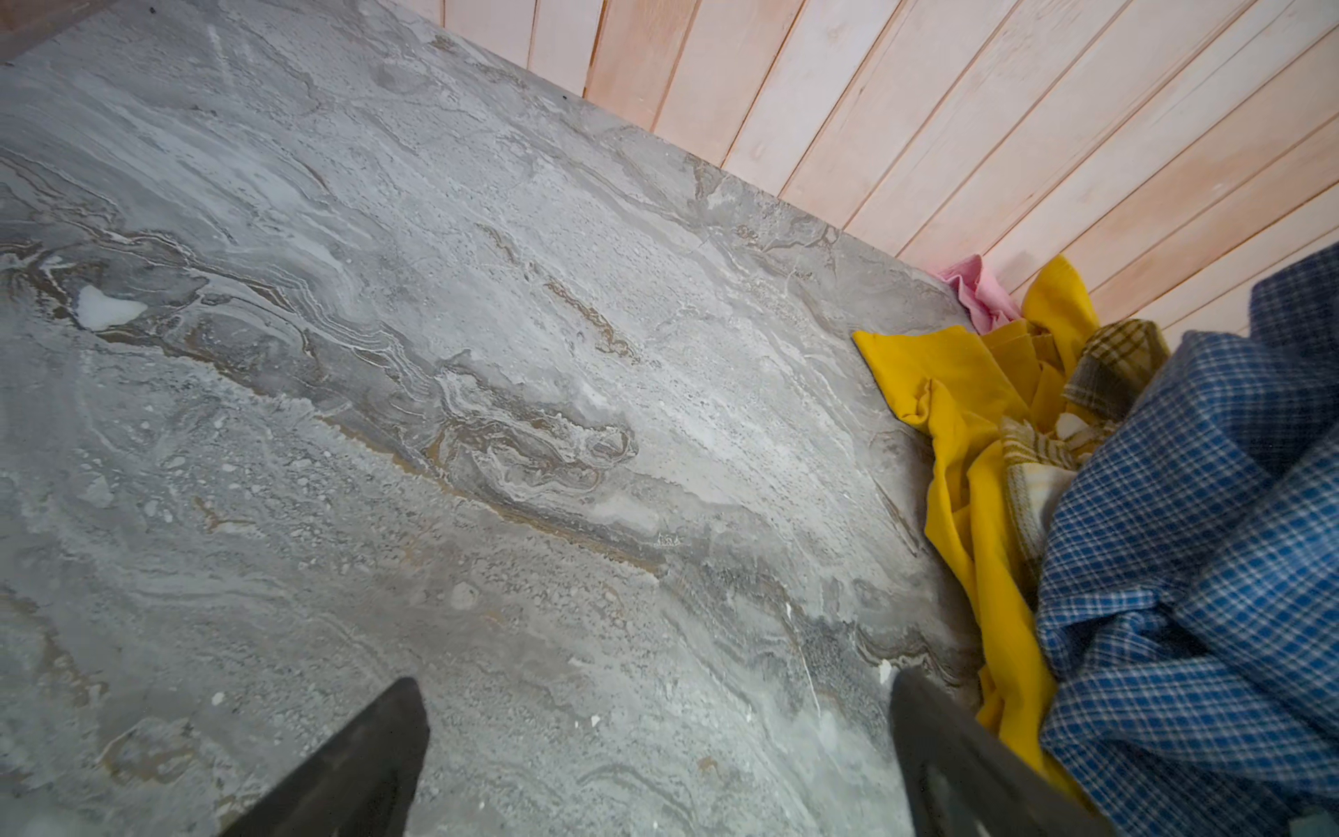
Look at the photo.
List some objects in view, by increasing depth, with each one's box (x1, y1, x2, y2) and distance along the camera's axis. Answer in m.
brown plaid cloth: [1062, 319, 1170, 421]; 0.350 m
yellow cloth: [853, 257, 1098, 800]; 0.378 m
pink cloth: [937, 255, 1022, 334]; 0.463 m

